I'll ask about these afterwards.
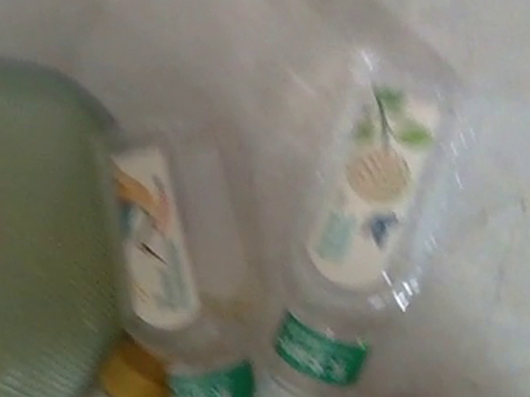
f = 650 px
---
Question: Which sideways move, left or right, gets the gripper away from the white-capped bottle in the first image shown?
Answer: Left.

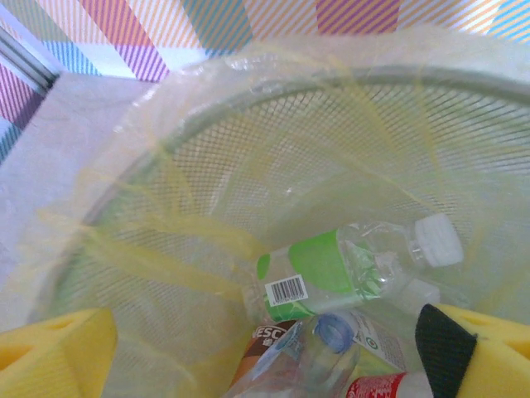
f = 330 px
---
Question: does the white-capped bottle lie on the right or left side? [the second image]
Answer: Right.

